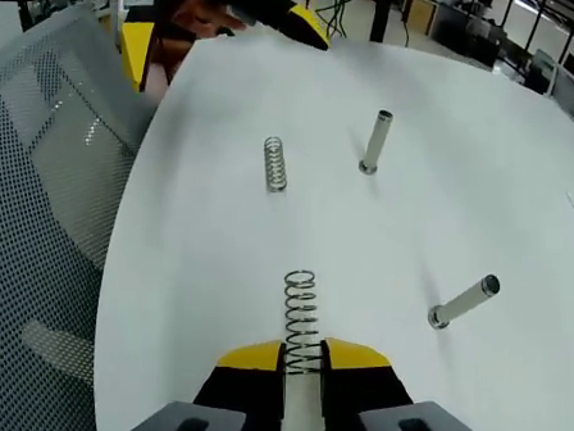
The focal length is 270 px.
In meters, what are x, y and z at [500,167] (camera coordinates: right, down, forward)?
(0.267, -0.063, 0.260)

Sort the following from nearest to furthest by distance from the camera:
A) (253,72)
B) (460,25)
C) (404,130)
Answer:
(404,130), (253,72), (460,25)

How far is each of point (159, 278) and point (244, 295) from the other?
0.190 feet

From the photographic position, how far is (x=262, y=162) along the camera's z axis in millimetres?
230

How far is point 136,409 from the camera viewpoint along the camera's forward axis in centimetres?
10.8

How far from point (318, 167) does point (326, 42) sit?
11.2 centimetres

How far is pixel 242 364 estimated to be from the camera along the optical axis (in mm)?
85

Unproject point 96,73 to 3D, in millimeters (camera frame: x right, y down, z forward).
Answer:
(-199, -149, 202)

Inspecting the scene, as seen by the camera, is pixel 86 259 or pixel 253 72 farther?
pixel 253 72

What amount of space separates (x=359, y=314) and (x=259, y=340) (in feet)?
0.203

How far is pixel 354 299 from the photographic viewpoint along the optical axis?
0.524ft

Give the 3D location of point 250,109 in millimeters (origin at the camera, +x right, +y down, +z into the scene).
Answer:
(-40, -116, 281)

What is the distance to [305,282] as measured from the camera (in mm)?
165

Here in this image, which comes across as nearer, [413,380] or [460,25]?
[413,380]

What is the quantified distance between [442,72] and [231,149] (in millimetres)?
490

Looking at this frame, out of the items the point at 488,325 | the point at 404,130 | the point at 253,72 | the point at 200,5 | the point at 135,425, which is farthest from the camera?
the point at 253,72

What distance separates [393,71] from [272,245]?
395 millimetres

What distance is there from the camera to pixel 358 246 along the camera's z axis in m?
0.183

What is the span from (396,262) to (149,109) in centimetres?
30.9

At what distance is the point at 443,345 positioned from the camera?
139 millimetres

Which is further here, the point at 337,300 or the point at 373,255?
the point at 373,255

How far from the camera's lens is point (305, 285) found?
0.164 meters

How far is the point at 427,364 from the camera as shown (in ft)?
0.434
